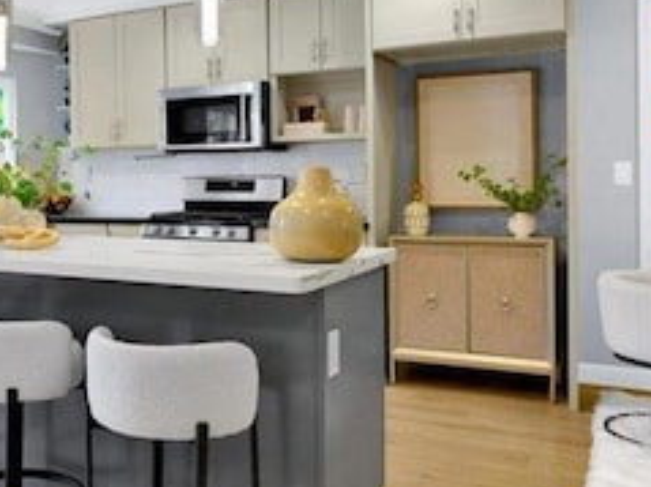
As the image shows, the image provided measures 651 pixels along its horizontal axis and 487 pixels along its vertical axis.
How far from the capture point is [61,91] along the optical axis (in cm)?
587

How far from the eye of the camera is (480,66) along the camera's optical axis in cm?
477

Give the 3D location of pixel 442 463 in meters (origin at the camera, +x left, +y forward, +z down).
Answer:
(-0.43, 3.44, 0.89)

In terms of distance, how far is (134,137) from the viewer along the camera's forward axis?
17.2 feet

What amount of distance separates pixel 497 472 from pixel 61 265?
202 centimetres

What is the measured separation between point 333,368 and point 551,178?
275cm

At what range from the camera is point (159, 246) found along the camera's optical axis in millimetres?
2686

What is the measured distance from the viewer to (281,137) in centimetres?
492

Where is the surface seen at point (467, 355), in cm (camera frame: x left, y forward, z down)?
(-71, 450, 58)

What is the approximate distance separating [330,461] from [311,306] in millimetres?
469

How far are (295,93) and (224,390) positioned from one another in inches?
133

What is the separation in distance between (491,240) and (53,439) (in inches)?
105

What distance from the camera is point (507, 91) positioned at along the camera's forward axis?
466cm

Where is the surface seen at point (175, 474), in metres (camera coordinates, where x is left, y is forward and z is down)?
(0.48, 2.43, 0.71)

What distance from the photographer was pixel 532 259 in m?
4.39

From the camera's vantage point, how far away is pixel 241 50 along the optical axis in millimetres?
4912

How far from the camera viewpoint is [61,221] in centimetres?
531

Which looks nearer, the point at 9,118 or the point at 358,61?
the point at 358,61

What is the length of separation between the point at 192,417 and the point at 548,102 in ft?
11.1
